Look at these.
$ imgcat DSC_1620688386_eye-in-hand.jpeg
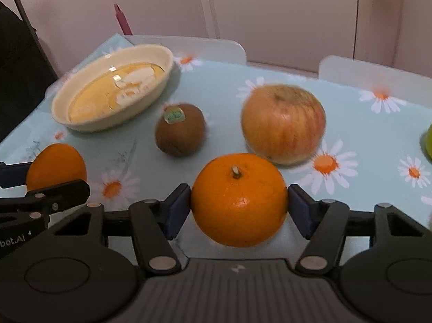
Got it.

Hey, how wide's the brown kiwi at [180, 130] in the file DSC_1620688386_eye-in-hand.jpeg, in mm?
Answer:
51mm or so.
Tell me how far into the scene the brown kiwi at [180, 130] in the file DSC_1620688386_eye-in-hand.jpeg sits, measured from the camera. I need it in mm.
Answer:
I'd say 238mm.
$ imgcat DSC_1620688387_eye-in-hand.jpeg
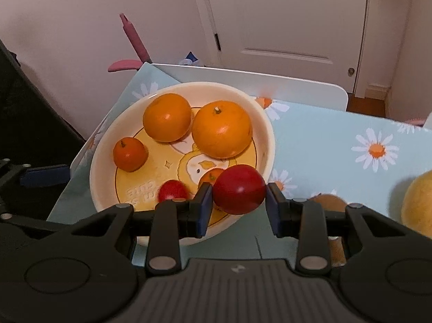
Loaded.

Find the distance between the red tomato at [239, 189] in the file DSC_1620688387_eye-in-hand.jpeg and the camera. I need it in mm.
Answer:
I'd say 135mm.
